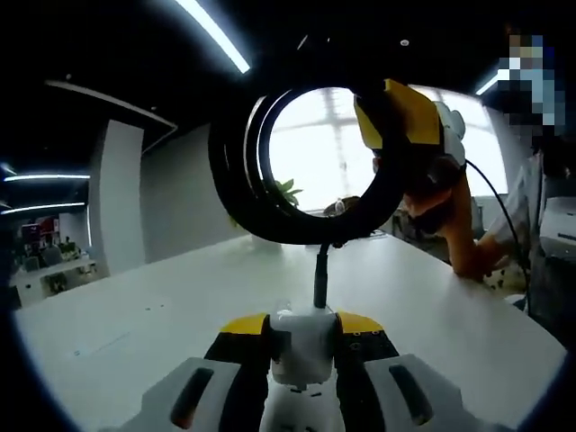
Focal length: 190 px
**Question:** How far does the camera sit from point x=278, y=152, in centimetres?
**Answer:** ~227.0cm.

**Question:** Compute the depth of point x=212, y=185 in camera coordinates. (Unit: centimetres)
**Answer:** ~236.9cm.

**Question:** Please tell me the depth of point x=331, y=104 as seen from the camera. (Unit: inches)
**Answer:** ~82.3in.

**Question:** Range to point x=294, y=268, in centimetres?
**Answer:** ~50.3cm.

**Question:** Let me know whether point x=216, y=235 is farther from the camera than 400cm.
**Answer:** No.

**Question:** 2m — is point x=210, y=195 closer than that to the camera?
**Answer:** No.

